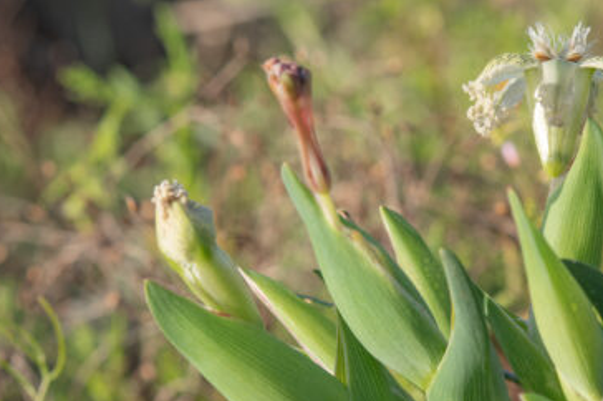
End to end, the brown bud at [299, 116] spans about 3.2 cm.
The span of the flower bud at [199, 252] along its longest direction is 4.1 cm.
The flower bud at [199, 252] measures 1.2 cm across.
